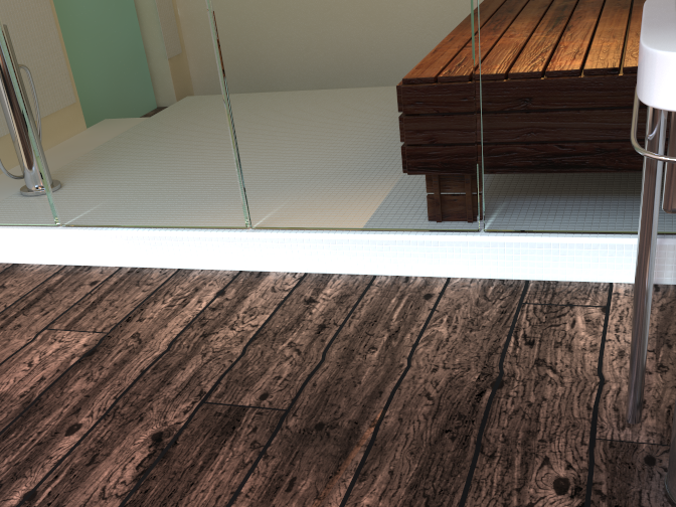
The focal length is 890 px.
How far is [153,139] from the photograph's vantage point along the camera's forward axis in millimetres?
2642

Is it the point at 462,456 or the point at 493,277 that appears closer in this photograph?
the point at 462,456

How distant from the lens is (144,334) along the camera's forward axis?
238cm

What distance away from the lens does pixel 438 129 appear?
2.38 m

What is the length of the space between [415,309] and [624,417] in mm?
684

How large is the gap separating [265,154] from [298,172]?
11 centimetres

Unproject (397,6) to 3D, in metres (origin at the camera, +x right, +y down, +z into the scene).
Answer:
(0.14, -0.61, 2.28)

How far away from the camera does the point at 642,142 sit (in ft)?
7.39

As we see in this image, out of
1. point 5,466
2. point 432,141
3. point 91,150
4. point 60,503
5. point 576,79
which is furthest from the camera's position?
point 91,150

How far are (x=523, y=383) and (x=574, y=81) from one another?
0.76m

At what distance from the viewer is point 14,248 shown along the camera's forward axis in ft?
9.72

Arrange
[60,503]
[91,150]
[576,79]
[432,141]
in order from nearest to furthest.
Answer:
[60,503] → [576,79] → [432,141] → [91,150]

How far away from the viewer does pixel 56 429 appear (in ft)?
6.47

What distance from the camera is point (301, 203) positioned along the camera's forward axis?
2.60m

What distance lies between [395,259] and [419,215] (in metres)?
0.14

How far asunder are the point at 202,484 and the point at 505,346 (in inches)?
32.1

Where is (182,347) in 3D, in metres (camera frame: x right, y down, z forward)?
(-0.40, 0.24, 2.29)

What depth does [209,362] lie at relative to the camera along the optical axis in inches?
86.5

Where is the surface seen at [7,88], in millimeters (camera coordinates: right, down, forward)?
(-1010, -507, 2708)

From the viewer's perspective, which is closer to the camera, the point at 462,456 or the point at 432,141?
the point at 462,456

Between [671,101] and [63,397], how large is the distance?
4.85ft

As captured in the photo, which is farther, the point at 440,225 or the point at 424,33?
the point at 440,225

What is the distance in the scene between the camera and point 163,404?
203 cm
